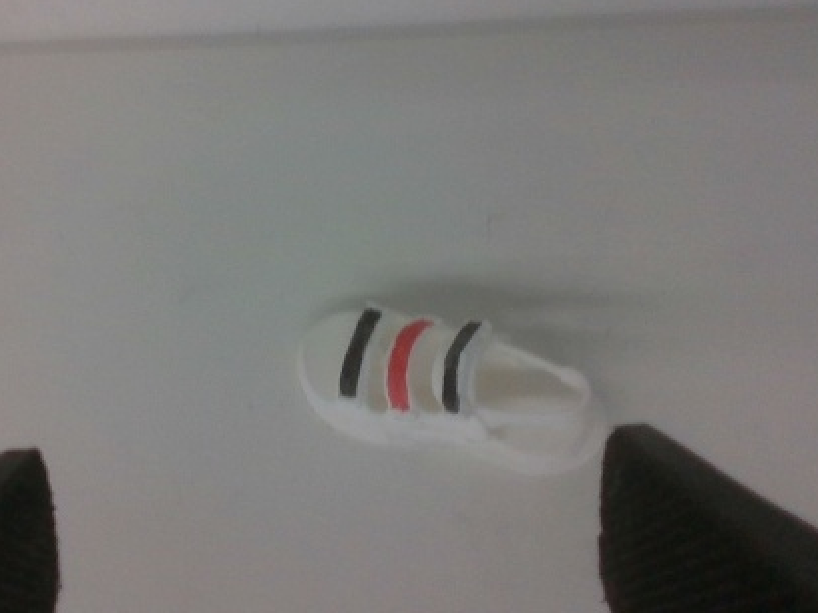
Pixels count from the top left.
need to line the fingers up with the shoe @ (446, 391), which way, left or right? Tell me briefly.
My answer: right.

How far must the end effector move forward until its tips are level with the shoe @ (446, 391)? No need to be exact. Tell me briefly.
Approximately 8 inches.

